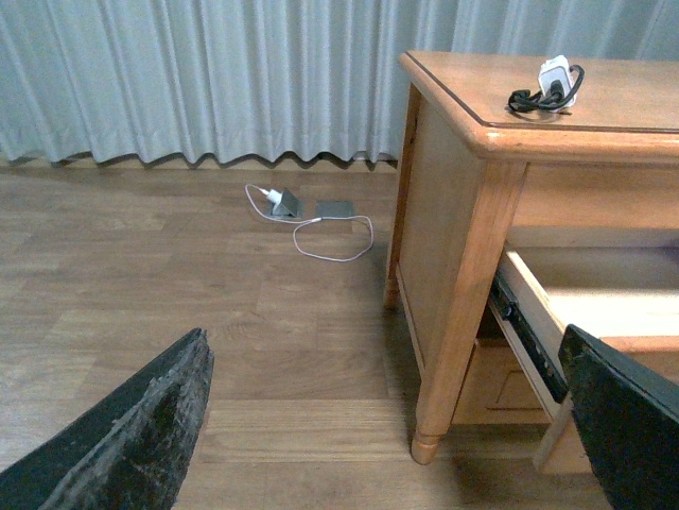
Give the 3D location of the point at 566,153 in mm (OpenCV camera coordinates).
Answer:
(180, -86, 334)

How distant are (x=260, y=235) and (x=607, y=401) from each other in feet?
3.840

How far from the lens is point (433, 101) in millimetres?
444

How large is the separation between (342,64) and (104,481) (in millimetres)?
1566

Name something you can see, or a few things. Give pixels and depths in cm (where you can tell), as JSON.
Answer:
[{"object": "white cord", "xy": [279, 199]}, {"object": "grey curtain", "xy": [191, 74], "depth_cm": 143.8}, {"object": "wooden cabinet", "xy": [445, 211], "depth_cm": 48.3}, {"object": "charger", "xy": [553, 84], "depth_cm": 34.9}]

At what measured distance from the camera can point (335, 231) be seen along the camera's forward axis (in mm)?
1251

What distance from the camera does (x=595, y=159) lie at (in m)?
0.340

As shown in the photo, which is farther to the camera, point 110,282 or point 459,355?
point 110,282

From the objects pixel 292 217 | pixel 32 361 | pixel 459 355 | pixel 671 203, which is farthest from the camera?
pixel 292 217

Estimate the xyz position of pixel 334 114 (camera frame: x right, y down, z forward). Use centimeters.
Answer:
(-1.8, -54.5, 156.5)

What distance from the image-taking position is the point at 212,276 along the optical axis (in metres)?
1.037

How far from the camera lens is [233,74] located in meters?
1.452

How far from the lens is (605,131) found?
1.099ft

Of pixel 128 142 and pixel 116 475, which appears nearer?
pixel 116 475

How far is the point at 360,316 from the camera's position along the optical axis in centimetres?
93.7

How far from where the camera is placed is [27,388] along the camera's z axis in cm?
74.7

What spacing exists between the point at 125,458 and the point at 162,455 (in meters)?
0.011

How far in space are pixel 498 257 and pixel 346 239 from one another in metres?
0.817
